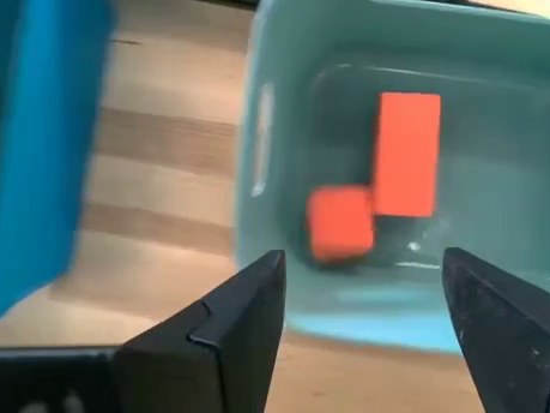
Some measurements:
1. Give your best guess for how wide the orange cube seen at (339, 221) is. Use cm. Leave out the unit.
3.3
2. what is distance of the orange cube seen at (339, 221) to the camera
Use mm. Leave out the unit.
194
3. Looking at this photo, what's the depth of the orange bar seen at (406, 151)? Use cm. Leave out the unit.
19.4
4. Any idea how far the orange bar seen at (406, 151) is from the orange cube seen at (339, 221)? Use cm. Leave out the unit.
4.8
